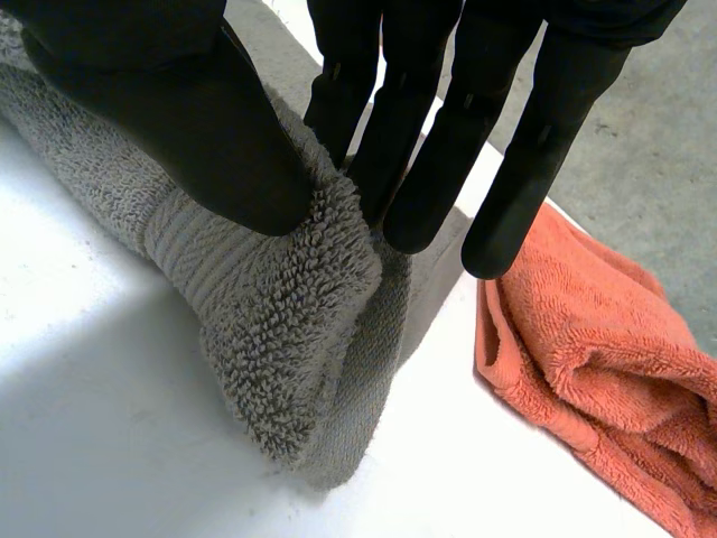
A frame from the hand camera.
Point (x=328, y=508) and point (x=557, y=288): distance (centimeters)? Just the number.

17.6

camera to point (x=137, y=268) distance pls
I need it in centimeters. Just the number.

16.5

Please report the distance between the lens and point (x=515, y=195). I need it in centimeters. Just the number.

12.1

Next: point (x=657, y=485) or point (x=22, y=219), which is closer to the camera?

point (x=22, y=219)

i need the depth for point (x=510, y=492)
I need it in centimeters. Just the number.

19.8

Between point (x=328, y=508) and point (x=557, y=288), which is at greater depth?

point (x=557, y=288)

